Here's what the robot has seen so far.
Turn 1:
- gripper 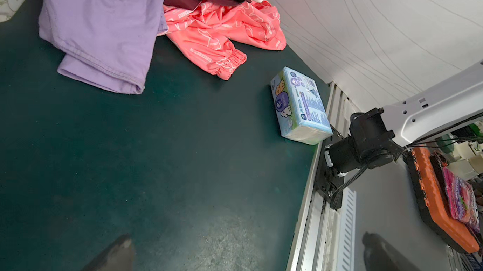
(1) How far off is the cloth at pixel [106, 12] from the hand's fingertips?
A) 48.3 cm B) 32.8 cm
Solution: B) 32.8 cm
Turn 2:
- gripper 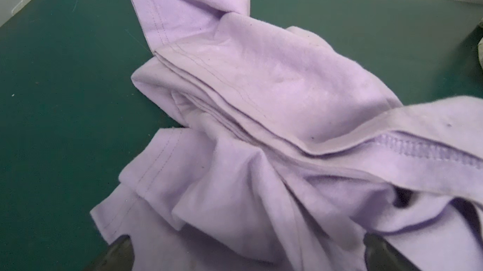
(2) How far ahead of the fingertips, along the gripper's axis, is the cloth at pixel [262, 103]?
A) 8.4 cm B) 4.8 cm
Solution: A) 8.4 cm
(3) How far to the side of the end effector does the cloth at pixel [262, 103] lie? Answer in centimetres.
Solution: Right by 1.0 cm
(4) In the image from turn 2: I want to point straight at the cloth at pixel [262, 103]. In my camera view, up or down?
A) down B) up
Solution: B) up
